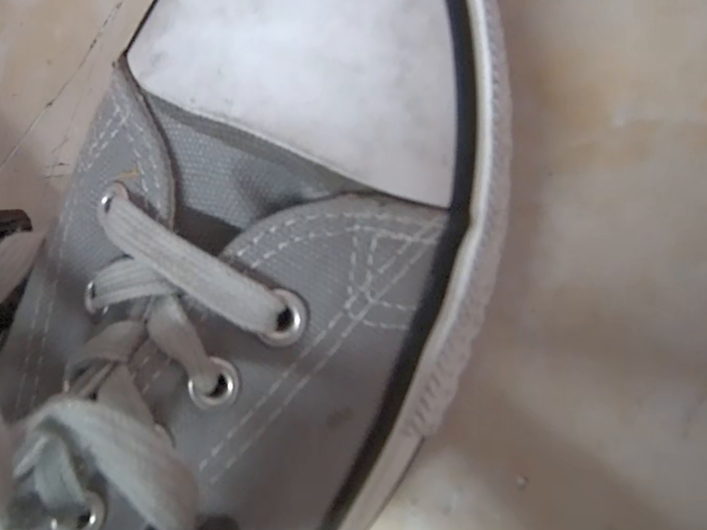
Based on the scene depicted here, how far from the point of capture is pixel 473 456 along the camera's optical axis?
145mm

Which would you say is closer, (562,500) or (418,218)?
(418,218)

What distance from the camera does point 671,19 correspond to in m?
0.14

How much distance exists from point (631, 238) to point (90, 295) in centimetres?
10.6

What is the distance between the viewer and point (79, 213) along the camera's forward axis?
11.8cm

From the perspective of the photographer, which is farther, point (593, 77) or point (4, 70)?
point (4, 70)

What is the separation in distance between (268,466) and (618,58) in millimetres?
102

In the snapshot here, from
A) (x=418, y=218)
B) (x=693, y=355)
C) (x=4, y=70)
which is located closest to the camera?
(x=418, y=218)

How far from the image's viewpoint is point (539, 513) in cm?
14.3

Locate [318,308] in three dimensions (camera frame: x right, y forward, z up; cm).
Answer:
(-0.7, 10.9, -0.7)

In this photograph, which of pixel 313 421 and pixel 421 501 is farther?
pixel 421 501

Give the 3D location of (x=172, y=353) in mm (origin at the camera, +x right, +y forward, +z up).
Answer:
(-32, 109, -15)

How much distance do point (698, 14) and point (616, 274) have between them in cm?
4.9

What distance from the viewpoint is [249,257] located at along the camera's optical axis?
11.0cm

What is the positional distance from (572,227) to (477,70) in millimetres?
46

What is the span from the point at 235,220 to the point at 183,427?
0.04m

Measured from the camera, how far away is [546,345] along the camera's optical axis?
0.14 metres

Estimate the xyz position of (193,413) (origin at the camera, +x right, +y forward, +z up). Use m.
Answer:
(-0.029, 0.111, -0.025)

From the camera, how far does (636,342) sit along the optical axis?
14.1 cm

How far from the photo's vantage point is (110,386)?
0.350 ft

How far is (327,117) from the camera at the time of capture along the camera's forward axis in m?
0.11

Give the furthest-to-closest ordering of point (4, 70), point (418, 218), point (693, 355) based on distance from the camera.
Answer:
point (4, 70) → point (693, 355) → point (418, 218)
